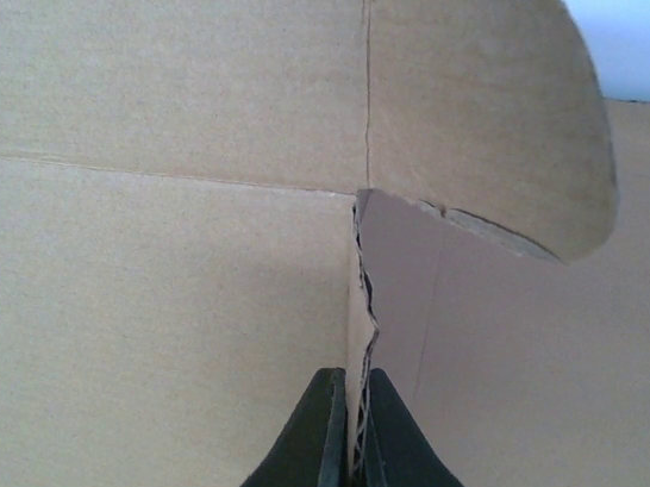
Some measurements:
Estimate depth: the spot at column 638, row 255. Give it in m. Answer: 0.30 m
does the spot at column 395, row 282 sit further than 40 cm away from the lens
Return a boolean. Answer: false
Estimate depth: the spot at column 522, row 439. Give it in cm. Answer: 26 cm
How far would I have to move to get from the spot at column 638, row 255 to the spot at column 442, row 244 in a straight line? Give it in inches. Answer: 5 in
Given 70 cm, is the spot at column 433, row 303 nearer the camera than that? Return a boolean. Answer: true
